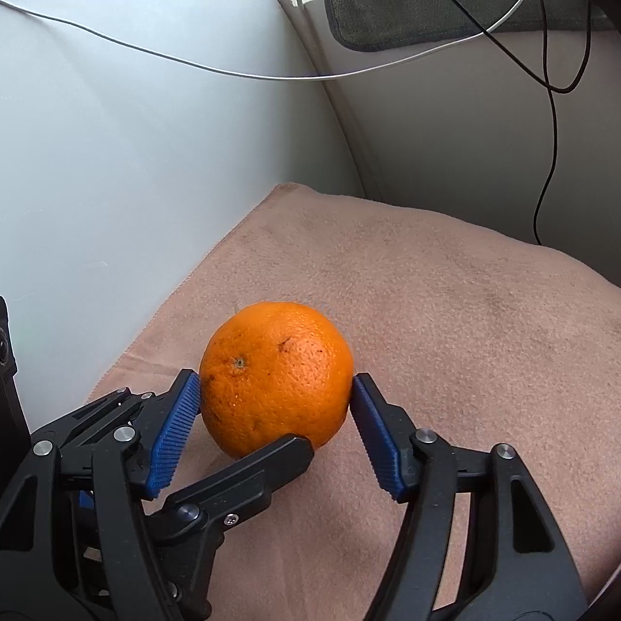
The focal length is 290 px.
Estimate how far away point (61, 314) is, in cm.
18.2
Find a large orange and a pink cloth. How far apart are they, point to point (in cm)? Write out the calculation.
Large orange: pixel (278, 367), depth: about 10.5 cm
Pink cloth: pixel (493, 337), depth: about 11.9 cm
Offset in the image plane: about 11.2 cm
Depth offset = 11.9 - 10.5 = 1.4 cm
Total distance = sqrt(offset in the image plane^2 + depth offset^2) = sqrt(11.2^2 + 1.4^2) = 11.3 cm
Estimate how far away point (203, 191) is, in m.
0.235
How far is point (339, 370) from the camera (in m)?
0.110
